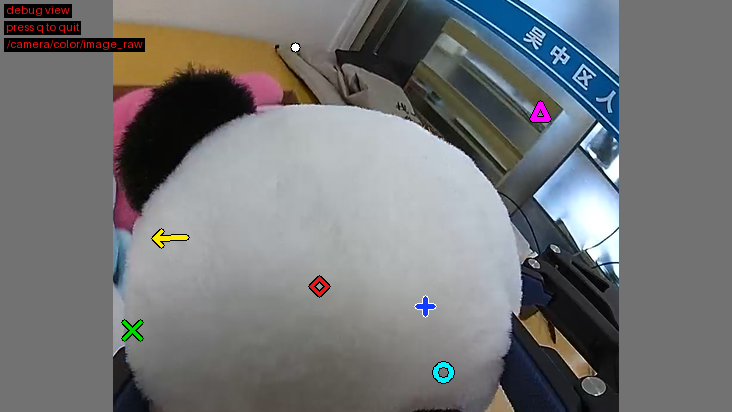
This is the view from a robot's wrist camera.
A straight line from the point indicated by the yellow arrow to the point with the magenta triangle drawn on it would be 90.8 centimetres long.
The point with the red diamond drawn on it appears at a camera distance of 7.7 centimetres.
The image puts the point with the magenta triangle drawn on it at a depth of 80.6 centimetres.
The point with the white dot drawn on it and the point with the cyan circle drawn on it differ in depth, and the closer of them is the point with the cyan circle drawn on it.
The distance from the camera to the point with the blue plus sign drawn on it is 8.2 centimetres.
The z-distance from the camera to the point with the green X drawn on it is 7.5 centimetres.
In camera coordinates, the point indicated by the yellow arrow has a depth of 7.8 centimetres.
